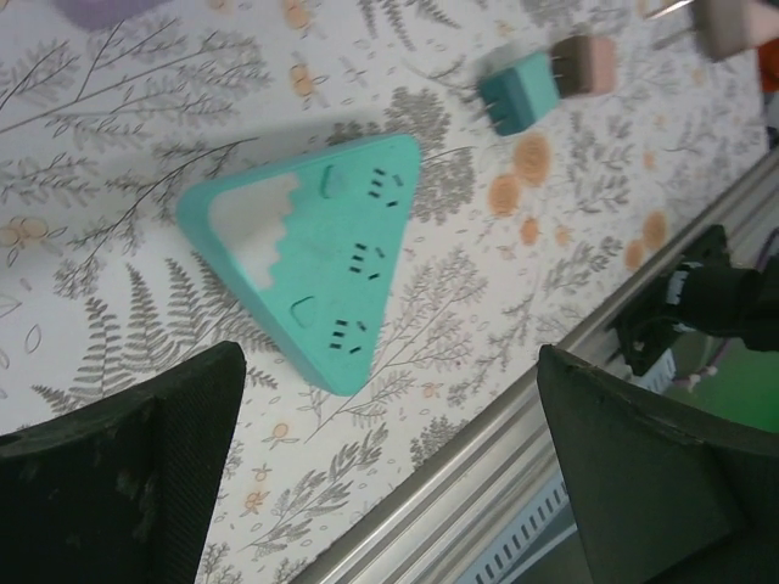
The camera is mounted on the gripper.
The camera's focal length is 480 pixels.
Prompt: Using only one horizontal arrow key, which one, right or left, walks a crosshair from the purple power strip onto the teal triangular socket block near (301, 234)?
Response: right

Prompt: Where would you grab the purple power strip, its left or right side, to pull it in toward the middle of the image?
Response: right

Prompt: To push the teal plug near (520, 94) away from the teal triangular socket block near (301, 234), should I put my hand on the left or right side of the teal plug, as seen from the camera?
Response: left

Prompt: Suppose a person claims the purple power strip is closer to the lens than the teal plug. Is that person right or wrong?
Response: right

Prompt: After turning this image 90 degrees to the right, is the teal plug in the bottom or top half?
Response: bottom

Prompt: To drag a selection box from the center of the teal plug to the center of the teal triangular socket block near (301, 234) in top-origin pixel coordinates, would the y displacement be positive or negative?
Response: positive

